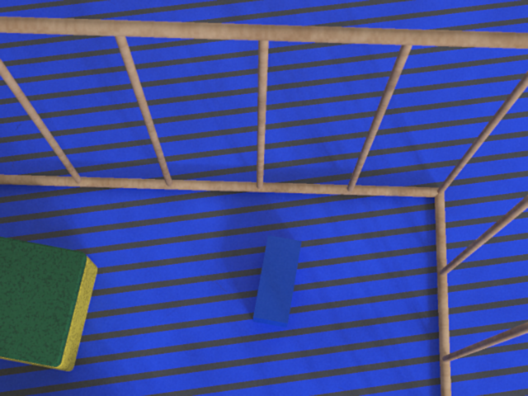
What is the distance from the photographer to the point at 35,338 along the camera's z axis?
40.0 centimetres

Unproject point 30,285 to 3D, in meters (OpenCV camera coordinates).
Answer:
(-0.115, 0.044, 0.407)

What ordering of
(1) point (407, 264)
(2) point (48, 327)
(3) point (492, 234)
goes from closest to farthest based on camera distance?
(3) point (492, 234)
(2) point (48, 327)
(1) point (407, 264)

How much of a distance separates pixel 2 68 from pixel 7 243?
127 mm

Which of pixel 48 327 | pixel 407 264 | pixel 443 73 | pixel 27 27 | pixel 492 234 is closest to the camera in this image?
pixel 27 27

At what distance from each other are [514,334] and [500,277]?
0.139 m

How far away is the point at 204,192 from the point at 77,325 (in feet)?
0.328

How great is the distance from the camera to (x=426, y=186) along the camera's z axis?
0.461 metres

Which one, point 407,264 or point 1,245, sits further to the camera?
point 407,264

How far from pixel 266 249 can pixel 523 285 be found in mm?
142

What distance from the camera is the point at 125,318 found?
43.8 cm

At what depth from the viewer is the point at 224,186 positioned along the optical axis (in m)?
0.453

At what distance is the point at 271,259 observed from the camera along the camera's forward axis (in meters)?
0.430

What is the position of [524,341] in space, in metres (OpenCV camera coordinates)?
(0.139, 0.076, 0.438)

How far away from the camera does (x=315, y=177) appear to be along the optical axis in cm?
46.1

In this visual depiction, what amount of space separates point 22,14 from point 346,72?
7.66 inches

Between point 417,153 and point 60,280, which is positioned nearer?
point 60,280

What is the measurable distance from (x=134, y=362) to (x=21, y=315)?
6.5 cm

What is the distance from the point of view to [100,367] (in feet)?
1.415

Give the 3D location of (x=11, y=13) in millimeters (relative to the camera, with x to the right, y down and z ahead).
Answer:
(-150, -109, 487)

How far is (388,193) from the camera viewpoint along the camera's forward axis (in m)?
0.454

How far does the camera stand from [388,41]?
0.278m
